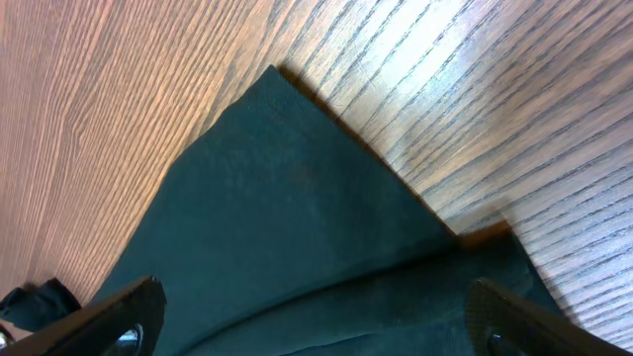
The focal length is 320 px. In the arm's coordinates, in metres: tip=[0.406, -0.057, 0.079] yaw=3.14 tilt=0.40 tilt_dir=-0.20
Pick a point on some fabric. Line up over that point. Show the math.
Fabric: at (307, 262)
Going straight down, the gripper lands at: (377, 192)
Offset right in the image ≈ -0.040 m
Offset up in the image ≈ -0.053 m
Image right, in the arm's axes = (cos(yaw), sin(yaw)) = (cos(3.14), sin(3.14)) = (-1.000, 0.002)
Image up, in the arm's axes = (-sin(yaw), cos(yaw)) = (-0.002, -1.000)
Move = offset right × image right + offset up × image up = -0.040 × (-1.000, 0.002) + (-0.053) × (-0.002, -1.000) = (0.040, 0.053) m
Goal = tip + move = (0.406, -0.057) + (0.040, 0.053) = (0.446, -0.004) m
Distance to move = √(0.040² + 0.053²) = 0.066 m
Lined up to begin with (within 0.02 m)? 0.066 ≥ 0.02, so no
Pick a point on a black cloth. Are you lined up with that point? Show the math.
Black cloth: at (34, 307)
Going straight down, the gripper lands at: (377, 192)
Offset right in the image ≈ -0.370 m
Offset up in the image ≈ -0.195 m
Image right, in the arm's axes = (cos(yaw), sin(yaw)) = (cos(3.14), sin(3.14)) = (-1.000, 0.002)
Image up, in the arm's axes = (-sin(yaw), cos(yaw)) = (-0.002, -1.000)
Move = offset right × image right + offset up × image up = -0.370 × (-1.000, 0.002) + (-0.195) × (-0.002, -1.000) = (0.370, 0.194) m
Goal = tip + move = (0.406, -0.057) + (0.370, 0.194) = (0.776, 0.137) m
Distance to move = √(0.370² + 0.194²) = 0.418 m
Lined up (within 0.02 m)? 0.418 ≥ 0.02, so no
